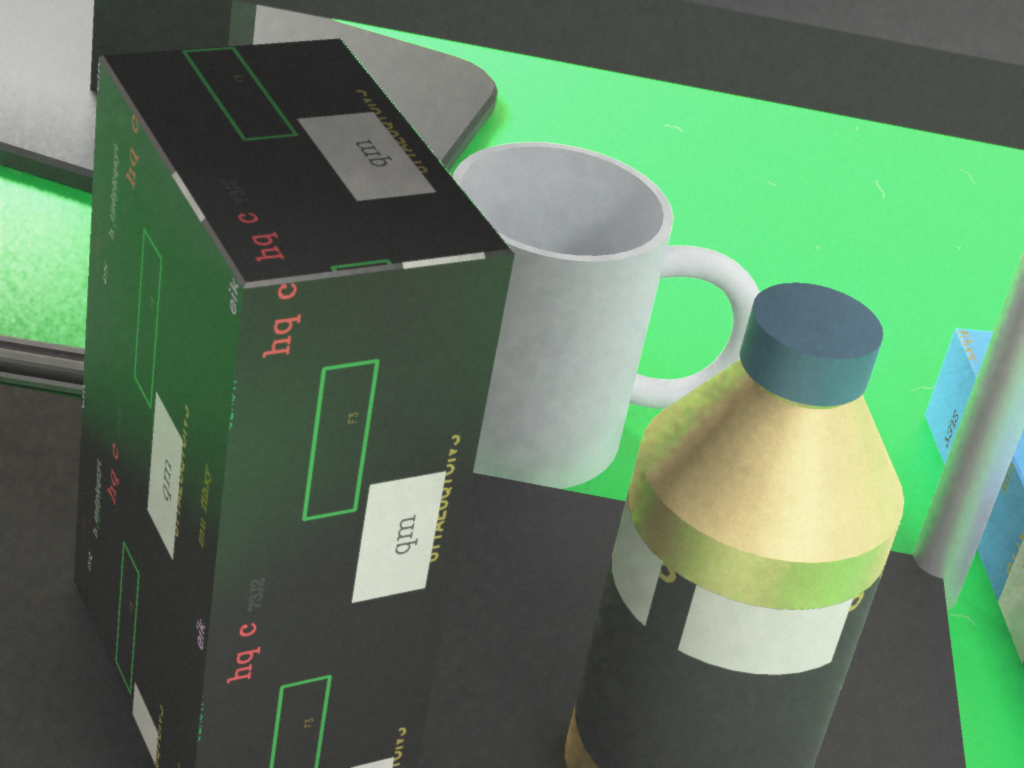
[request] What's the distance to the box at <276, 404> from the camera position?
[reply] Around 42.1 centimeters.
[request] In this picture, how far from the camera is the bottle at <745, 552>?
[reply] Around 45.5 centimeters.
[request] depth of the mug at <580, 306>
[reply] Around 60.5 centimeters.
